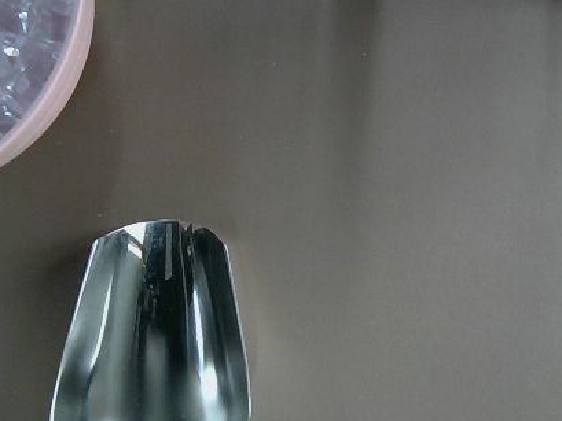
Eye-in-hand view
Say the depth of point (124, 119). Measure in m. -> around 0.356 metres
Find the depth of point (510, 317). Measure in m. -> around 0.349 metres
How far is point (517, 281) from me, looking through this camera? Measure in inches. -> around 13.8 inches
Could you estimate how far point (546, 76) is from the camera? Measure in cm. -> around 35.4 centimetres
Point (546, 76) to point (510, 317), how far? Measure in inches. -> around 5.5 inches
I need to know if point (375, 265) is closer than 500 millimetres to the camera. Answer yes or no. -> yes
